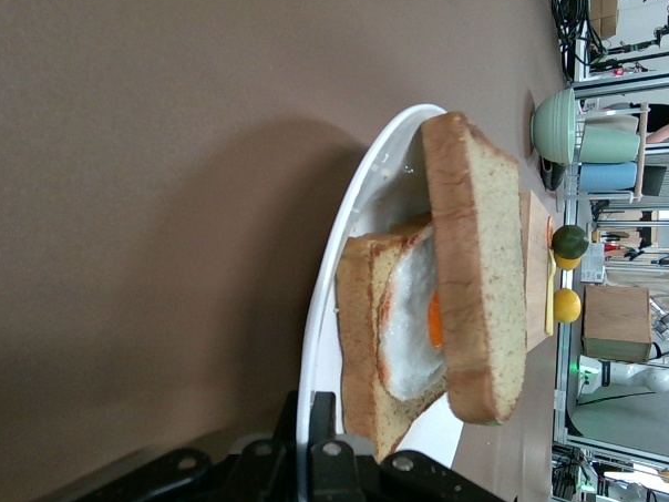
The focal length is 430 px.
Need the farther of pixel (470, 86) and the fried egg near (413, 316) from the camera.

Pixel (470, 86)

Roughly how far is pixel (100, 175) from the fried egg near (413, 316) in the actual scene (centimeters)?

12.6 cm

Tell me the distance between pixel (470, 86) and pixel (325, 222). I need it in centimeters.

26.6 cm

